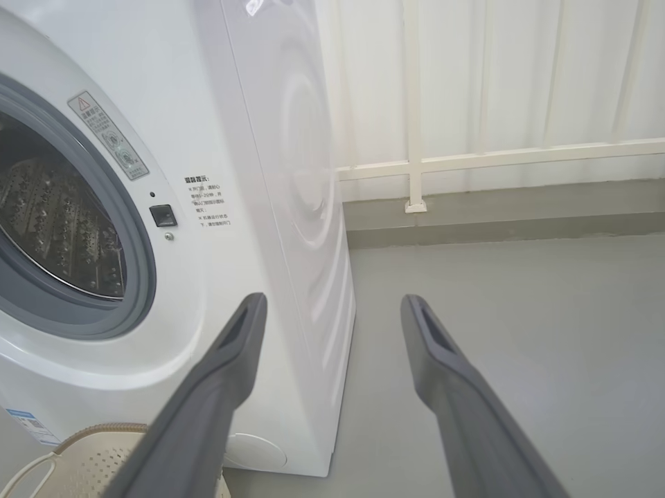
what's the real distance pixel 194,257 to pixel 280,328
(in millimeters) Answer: 115mm or so.
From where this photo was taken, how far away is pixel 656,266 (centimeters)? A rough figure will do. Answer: Approximately 86cm.
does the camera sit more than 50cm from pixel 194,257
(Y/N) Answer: N
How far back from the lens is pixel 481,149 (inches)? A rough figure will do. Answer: Pixel 481,149 sits about 45in away.
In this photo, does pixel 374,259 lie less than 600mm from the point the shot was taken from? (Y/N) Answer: N
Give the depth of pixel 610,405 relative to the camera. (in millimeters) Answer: It's 551mm away.
